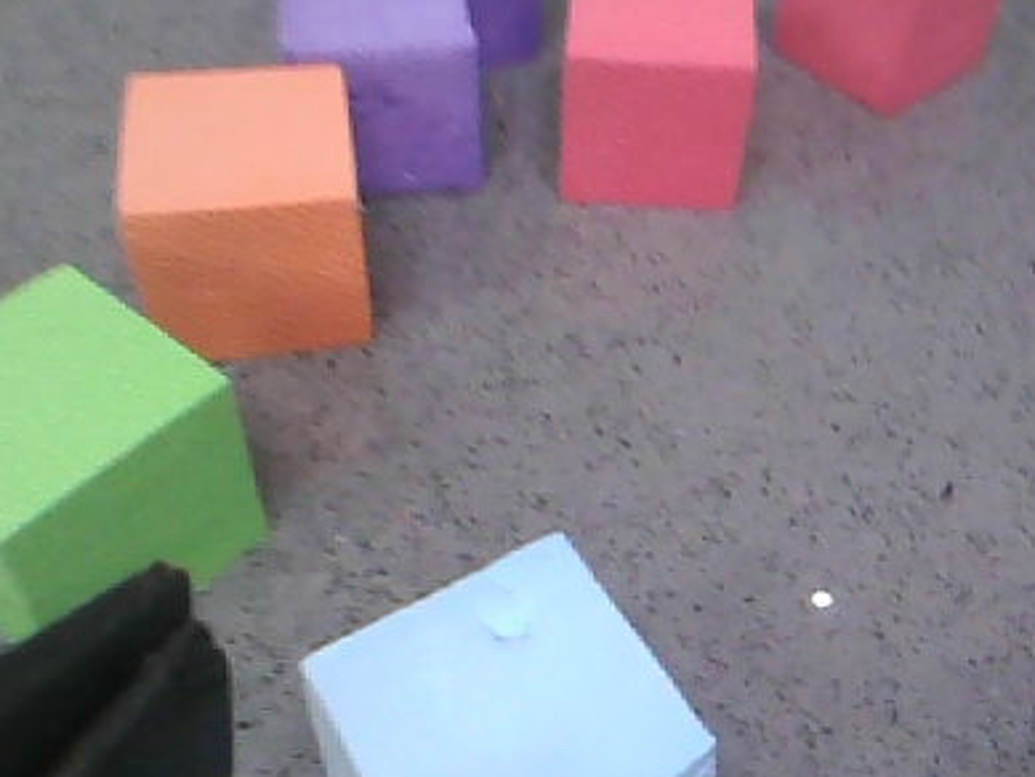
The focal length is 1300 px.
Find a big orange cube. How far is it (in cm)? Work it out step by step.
Pixel: (240, 211)
Opposite edges: (223, 69), (255, 355)
Size in the image = √((255 - 223)² + (355 - 69)²) = 288 px
Actual size ≈ 8.2 cm
Distance = focal length · actual size / size in the image = 1300 · 8.2 / 288 = 37.0 cm
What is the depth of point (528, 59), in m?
0.491
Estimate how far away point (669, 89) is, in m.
0.405
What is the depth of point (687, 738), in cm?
25.1
